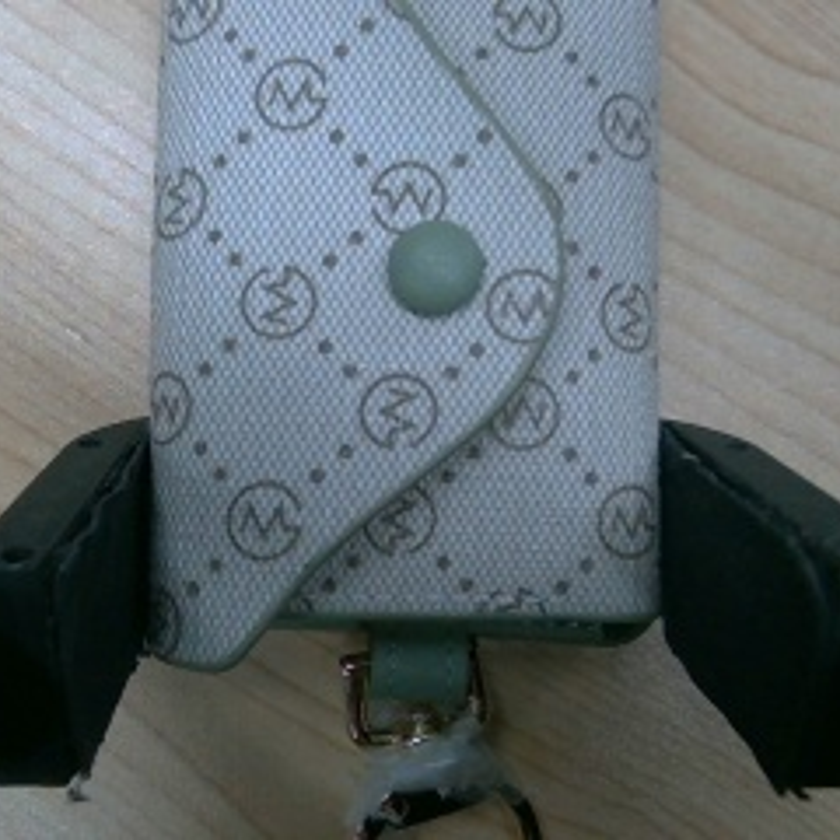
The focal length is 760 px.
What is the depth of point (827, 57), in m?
0.113
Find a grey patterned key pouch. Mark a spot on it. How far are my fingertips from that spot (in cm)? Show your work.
Where the fingertips would meet: at (398, 463), depth: about 11.2 cm
Grey patterned key pouch: at (404, 411), depth: about 7.3 cm
Ahead = object depth - fingertip depth = 7.3 - 11.2 = -3.9 cm
Right of the fingertips: about -0.3 cm
Down from the fingertips: about -0.7 cm
Straight-line distance = sqrt(ahead^2 + right^2 + down^2) = sqrt((-3.9)^2 + (-0.3)^2 + (-0.7)^2) = 4.0 cm
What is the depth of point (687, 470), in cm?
8.0
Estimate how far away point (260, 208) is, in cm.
7.4
